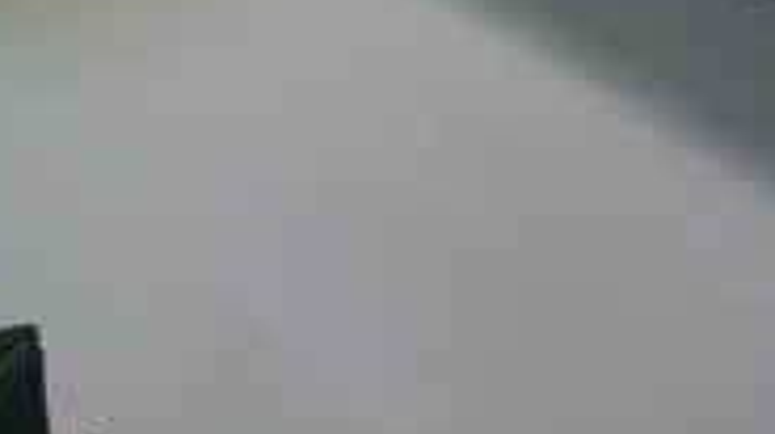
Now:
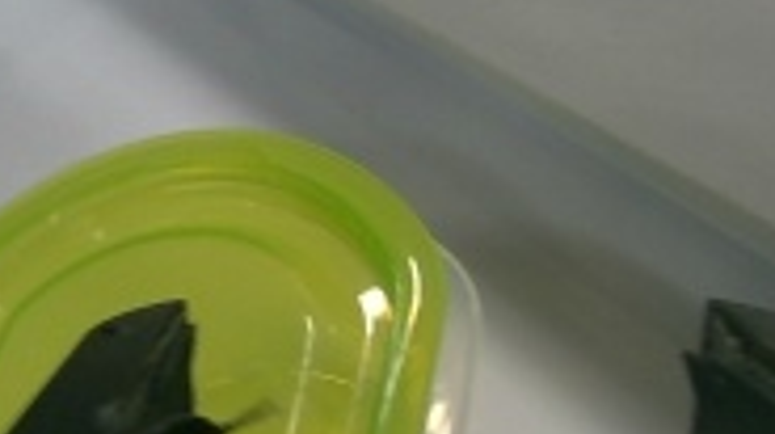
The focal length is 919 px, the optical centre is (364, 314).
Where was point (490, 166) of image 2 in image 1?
out of view
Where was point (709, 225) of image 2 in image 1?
out of view
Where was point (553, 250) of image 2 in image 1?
out of view
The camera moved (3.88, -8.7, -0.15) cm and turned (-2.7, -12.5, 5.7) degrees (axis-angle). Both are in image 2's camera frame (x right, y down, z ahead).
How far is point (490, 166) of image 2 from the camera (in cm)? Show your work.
Match in image 1: out of view, so can't triangulate
Depth by eye ≈ 22.2 cm
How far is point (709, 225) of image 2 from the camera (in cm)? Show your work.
Match in image 1: out of view, so can't triangulate
Depth by eye ≈ 19.4 cm
